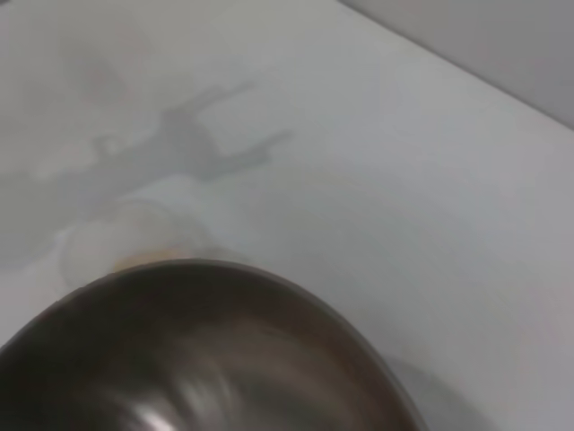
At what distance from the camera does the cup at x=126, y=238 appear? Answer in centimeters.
39.0 cm.
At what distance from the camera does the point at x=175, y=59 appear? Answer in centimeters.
50.1 cm.
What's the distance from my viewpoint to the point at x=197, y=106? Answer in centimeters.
46.4 cm.
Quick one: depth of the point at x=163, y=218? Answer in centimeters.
40.0 cm.
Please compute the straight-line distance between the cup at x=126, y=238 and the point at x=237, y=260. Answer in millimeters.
84 mm.
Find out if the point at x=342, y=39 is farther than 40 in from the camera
Nope.
